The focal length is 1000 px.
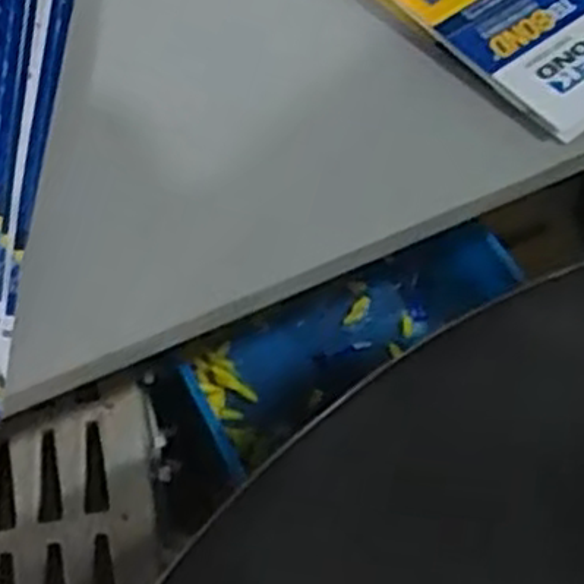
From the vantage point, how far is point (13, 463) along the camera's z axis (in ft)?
2.980

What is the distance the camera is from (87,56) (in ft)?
2.708

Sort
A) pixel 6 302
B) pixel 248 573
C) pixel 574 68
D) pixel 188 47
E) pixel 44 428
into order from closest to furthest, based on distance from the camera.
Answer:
pixel 248 573
pixel 6 302
pixel 574 68
pixel 188 47
pixel 44 428

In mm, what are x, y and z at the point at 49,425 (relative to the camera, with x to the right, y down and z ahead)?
(-223, 122, 932)

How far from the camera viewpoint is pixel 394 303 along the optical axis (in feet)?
3.562

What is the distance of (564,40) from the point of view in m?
0.681

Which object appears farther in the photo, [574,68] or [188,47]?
[188,47]

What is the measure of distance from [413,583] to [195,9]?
0.483 m

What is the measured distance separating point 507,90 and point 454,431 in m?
0.251

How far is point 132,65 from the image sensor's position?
2.632 ft

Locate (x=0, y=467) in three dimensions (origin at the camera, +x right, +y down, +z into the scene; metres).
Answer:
(-0.259, 0.156, 0.906)

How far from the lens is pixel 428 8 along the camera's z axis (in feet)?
2.297

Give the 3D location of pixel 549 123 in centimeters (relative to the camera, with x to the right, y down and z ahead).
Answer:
(17.2, -11.2, 65.7)

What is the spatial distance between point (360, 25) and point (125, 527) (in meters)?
0.477

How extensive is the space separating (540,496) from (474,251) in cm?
48.8

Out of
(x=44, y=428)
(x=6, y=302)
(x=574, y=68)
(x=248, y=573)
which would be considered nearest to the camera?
(x=248, y=573)

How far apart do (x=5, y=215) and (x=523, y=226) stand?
0.929 metres

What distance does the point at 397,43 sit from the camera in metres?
0.698

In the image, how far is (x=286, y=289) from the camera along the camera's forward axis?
61.7 centimetres

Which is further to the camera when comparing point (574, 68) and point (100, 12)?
point (100, 12)

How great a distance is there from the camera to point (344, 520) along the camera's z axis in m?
0.527

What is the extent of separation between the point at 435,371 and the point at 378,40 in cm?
26.2

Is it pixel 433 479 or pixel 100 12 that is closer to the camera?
pixel 433 479
